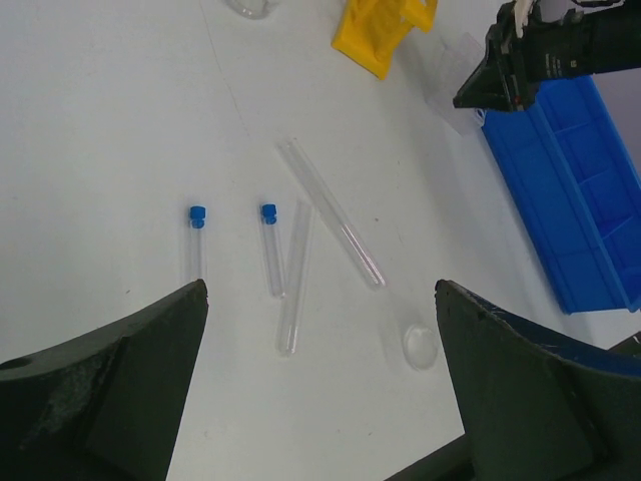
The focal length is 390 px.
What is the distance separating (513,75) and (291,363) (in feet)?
1.21

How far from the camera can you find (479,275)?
0.49m

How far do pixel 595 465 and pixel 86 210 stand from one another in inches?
12.85

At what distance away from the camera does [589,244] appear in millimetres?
505

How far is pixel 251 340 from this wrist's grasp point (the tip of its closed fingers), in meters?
0.20

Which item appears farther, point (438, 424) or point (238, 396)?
point (438, 424)

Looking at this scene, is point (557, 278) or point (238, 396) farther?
point (557, 278)

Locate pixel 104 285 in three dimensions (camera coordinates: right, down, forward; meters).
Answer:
(-0.162, 0.031, 0.287)

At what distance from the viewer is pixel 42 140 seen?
290mm

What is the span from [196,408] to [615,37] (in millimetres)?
477

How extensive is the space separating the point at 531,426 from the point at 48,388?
0.297ft

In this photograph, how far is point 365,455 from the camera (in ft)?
1.17

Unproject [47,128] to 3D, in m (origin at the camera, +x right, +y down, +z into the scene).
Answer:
(-0.209, -0.087, 0.294)

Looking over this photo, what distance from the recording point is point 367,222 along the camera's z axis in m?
0.42

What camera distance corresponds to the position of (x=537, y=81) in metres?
0.41

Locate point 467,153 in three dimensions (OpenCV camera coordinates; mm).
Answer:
(199, -125, 541)

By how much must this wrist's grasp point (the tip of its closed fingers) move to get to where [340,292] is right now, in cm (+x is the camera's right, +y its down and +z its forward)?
(1.8, 3.0, 23.6)

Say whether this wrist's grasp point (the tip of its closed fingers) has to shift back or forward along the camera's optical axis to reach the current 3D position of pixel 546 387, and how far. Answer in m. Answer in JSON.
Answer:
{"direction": "back", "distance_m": 0.077}

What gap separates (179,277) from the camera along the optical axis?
315 millimetres

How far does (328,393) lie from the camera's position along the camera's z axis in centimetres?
35.4

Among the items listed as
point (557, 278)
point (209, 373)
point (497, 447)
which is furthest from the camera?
point (557, 278)

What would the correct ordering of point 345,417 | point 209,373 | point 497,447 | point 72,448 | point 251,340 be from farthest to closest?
point 345,417
point 251,340
point 209,373
point 497,447
point 72,448

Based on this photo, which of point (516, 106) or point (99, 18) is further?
point (516, 106)

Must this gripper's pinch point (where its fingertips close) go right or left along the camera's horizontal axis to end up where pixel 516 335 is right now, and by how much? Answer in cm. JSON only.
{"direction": "right", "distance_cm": 4.6}

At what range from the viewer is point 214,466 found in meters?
0.29

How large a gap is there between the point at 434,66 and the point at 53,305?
1.761 feet

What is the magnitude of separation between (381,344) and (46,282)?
11.43 inches
